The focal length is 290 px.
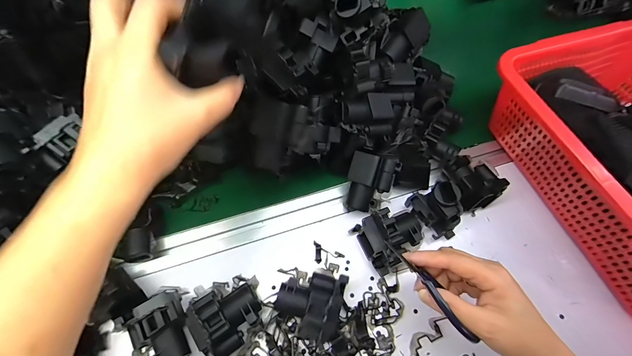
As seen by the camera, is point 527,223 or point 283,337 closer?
point 283,337

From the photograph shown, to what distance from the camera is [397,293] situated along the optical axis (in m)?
0.348

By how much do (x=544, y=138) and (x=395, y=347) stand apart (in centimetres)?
30.5

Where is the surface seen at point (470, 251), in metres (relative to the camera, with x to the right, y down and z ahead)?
(0.200, 0.095, 0.380)

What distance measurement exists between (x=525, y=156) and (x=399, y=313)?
10.78 inches

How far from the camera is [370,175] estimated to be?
362mm

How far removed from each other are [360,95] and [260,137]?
135 mm

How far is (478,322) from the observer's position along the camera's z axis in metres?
0.240

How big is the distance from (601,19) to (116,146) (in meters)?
0.824

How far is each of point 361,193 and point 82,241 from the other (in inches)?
11.15

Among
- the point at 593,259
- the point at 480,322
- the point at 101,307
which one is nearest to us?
the point at 480,322

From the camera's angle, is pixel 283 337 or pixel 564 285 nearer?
pixel 283 337

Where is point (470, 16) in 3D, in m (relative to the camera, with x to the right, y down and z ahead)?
(0.323, -0.338, 0.614)

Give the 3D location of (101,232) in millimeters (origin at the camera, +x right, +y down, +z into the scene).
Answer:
(-114, 29, 156)

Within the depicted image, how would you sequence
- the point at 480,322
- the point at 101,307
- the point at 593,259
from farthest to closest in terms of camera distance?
1. the point at 593,259
2. the point at 101,307
3. the point at 480,322

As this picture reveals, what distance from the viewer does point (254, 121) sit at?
0.952 feet

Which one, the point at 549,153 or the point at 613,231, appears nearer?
the point at 613,231

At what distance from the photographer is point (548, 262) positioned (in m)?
0.374

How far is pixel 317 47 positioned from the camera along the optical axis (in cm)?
36.6

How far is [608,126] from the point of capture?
31.5cm

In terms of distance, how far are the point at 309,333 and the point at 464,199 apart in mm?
251

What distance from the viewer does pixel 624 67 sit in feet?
1.475

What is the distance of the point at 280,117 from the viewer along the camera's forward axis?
0.287 metres
